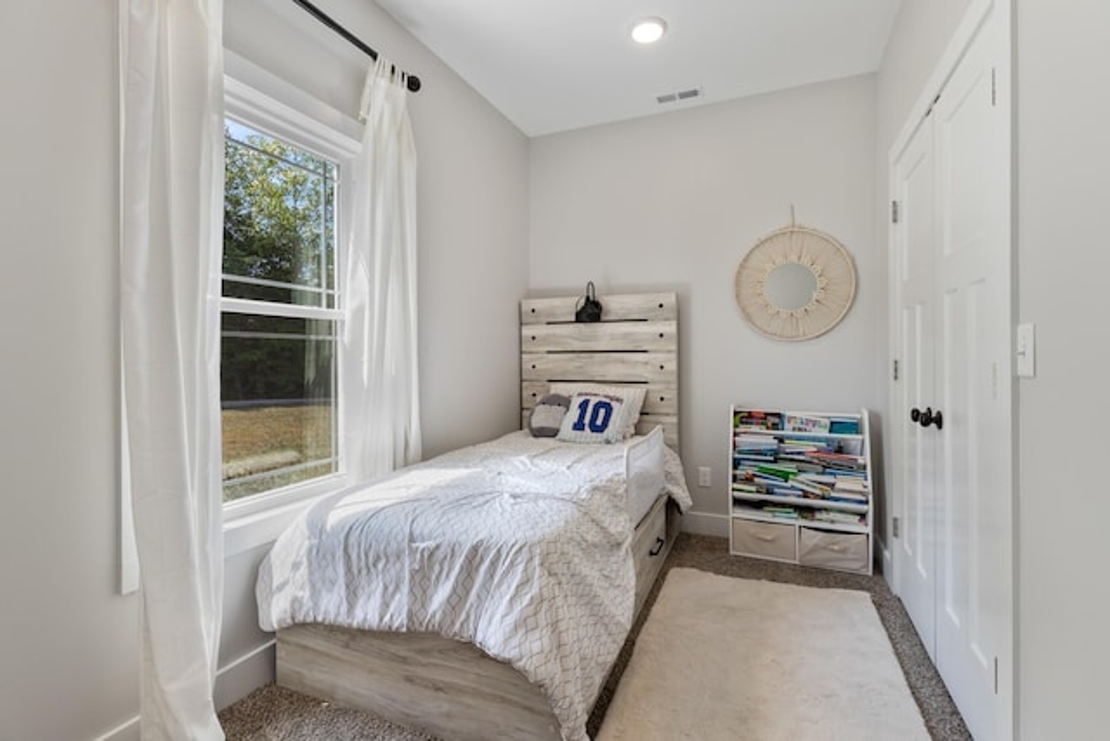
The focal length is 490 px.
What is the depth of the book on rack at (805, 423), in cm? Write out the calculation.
Endpoints: (784, 422), (830, 424)
Actual size ≈ 26.3 cm
Size in pixels = sqrt((830 - 784)^2 + (424 - 422)^2) = 46 px
Distance from the camera = focal length * actual size / size in pixels = 490 * 26.3 / 46 = 280.2 cm
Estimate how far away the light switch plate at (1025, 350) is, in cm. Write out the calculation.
Endpoints: (1025, 322), (1025, 378)
Actual size ≈ 12.4 cm
Size in pixels = 378 - 322 = 56 px
Distance from the camera = focal length * actual size / size in pixels = 490 * 12.4 / 56 = 108.5 cm
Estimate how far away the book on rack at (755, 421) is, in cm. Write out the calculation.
Endpoints: (732, 419), (783, 421)
Actual size ≈ 29.9 cm
Size in pixels = sqrt((783 - 732)^2 + (421 - 419)^2) = 51 px
Distance from the camera = focal length * actual size / size in pixels = 490 * 29.9 / 51 = 287.3 cm
